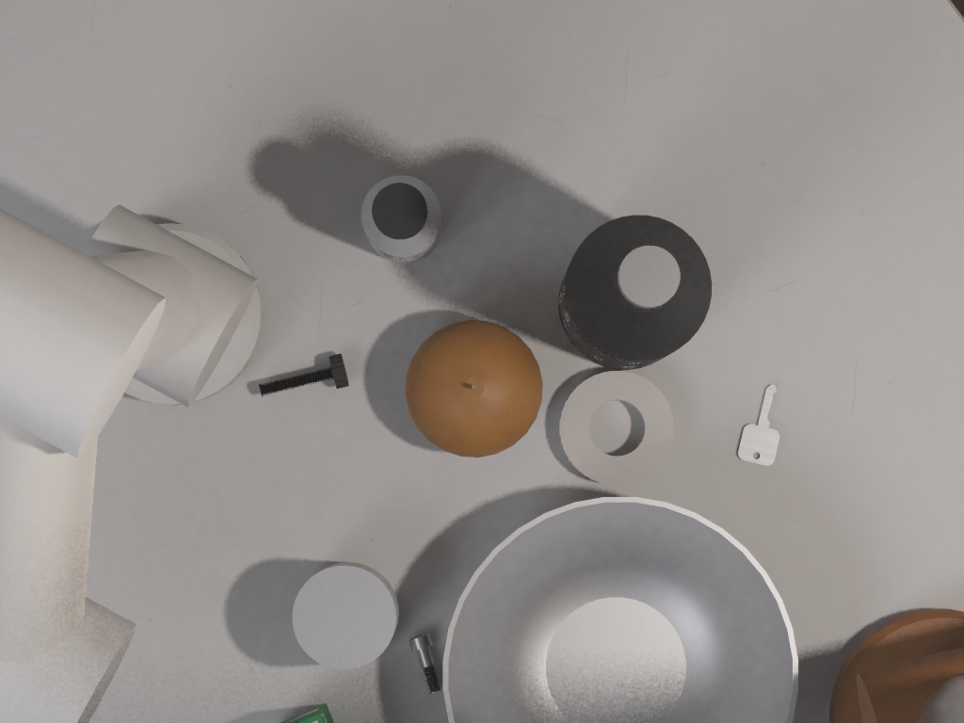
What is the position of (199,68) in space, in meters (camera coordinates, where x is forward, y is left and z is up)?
(2.051, 0.162, 0.168)

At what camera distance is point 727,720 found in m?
2.020

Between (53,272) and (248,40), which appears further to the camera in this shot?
(248,40)

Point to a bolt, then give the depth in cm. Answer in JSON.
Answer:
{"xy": [308, 378], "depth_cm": 203.4}

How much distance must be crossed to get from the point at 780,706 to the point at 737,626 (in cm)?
5.8

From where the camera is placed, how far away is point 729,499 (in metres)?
2.044

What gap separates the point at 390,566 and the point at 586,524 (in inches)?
4.75

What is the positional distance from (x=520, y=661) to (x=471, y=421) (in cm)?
15.1

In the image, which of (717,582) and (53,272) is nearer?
(53,272)

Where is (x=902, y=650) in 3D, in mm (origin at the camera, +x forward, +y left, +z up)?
(2007, -236, -162)

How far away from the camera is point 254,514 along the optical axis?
6.705ft

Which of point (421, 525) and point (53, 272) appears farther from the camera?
point (421, 525)

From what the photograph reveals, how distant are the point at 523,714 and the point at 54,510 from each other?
534mm

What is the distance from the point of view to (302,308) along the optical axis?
6.716ft

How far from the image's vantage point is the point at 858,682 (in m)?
1.906

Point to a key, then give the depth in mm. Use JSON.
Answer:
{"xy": [760, 436], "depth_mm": 2042}

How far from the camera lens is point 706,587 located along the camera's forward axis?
202.3 centimetres

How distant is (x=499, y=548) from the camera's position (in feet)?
6.468

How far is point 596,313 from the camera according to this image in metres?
1.836
